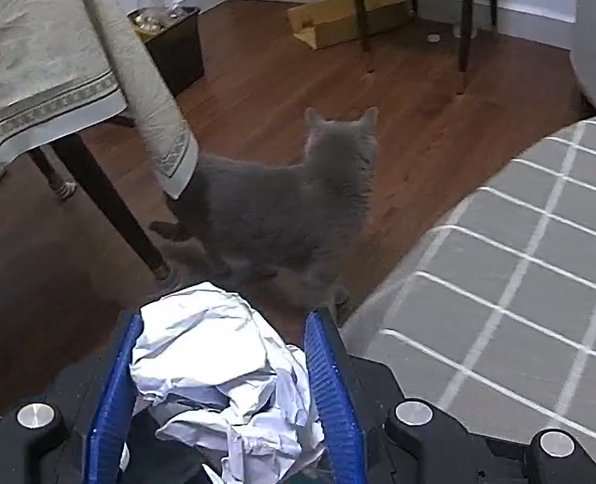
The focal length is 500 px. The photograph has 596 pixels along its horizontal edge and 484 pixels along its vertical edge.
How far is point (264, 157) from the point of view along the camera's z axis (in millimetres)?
1176

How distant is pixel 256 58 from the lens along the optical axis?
159.7 cm

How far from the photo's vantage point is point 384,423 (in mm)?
83

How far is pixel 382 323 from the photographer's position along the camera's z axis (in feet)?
0.648

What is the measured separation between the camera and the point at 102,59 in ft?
1.590

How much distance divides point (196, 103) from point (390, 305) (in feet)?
4.393

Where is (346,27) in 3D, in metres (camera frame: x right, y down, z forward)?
(0.179, -0.711, 1.547)

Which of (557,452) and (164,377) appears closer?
(557,452)

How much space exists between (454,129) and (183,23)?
0.872m

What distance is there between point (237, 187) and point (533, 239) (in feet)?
1.647

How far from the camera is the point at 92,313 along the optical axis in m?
0.891

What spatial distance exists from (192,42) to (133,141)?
1.305 feet

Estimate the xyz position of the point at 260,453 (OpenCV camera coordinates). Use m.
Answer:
(-0.007, 0.044, 0.095)

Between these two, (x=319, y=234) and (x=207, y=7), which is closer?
(x=319, y=234)

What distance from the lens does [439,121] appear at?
1183 millimetres

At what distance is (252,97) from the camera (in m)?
1.397

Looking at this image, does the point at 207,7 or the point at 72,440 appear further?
the point at 207,7

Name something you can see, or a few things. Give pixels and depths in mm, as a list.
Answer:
- grey cat (281, 205): 675 mm
- crumpled white paper wad (225, 373): 99 mm
